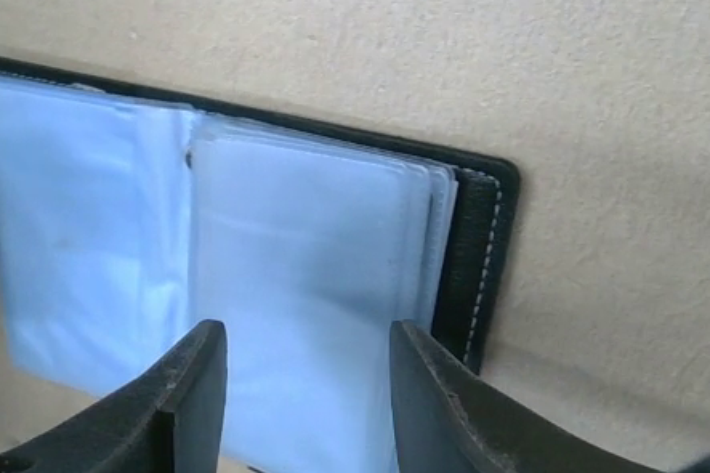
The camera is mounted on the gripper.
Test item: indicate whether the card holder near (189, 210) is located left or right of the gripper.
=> left
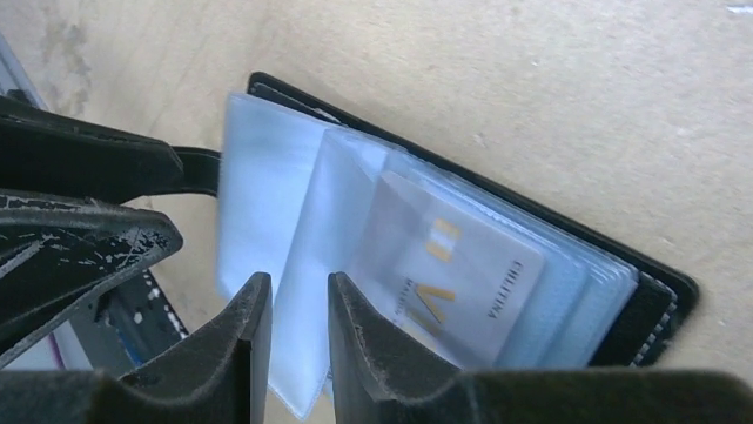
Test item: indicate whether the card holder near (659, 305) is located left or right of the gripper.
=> right
